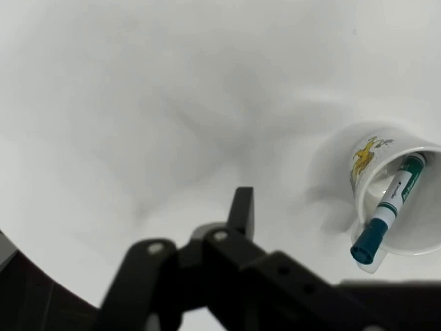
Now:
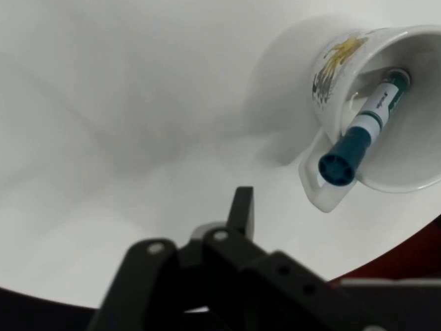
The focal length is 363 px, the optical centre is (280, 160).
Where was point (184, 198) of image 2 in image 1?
hidden
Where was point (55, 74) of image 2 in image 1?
[183, 202]
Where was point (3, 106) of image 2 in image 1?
[157, 225]
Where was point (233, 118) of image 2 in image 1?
[298, 206]
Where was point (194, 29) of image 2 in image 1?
[262, 157]
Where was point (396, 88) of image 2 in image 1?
[409, 174]
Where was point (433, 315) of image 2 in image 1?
on the gripper
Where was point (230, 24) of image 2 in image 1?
[284, 148]
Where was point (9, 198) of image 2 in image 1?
hidden
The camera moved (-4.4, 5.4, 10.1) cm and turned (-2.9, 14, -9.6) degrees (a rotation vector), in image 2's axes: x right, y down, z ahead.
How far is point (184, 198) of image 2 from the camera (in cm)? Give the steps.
Same point in image 1: hidden, so can't triangulate
Depth by eye ≈ 28.4 cm
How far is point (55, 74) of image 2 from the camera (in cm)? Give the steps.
Same point in image 1: (183, 202)
Lens distortion: small
Without the rotation = (183, 202) rotated by (2.9, -14, 9.6) degrees = (75, 161)
Parallax in y = 161 − 74 = 87 px
Pixels from centre = 161 − 160 = 1 px
Depth = (focal length × move down − pixels from centre × move ahead) / parallax = (363 × 5.4 − 1 × 10.1) / 87 = (1960.2 − 10.1) / 87 = 1950.1 / 87 = 22.4 cm
